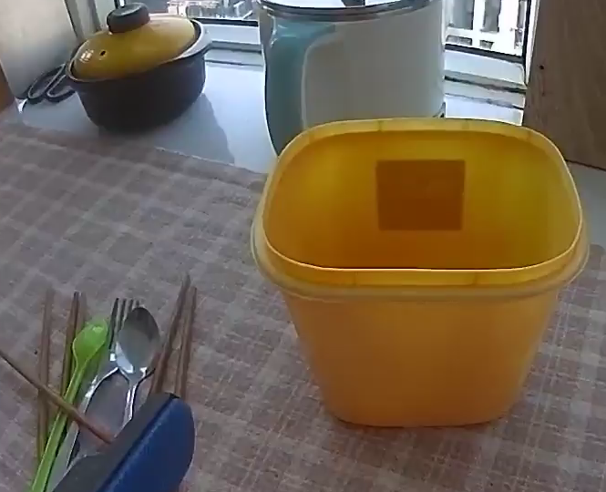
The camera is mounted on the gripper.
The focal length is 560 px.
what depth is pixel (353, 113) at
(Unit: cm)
45.9 centimeters

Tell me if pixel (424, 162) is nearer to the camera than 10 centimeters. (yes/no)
No

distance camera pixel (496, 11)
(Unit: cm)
56.3 centimeters

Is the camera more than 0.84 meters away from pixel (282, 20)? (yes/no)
No

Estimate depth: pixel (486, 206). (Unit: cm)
30.6 centimeters

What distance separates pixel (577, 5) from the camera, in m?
0.399 meters

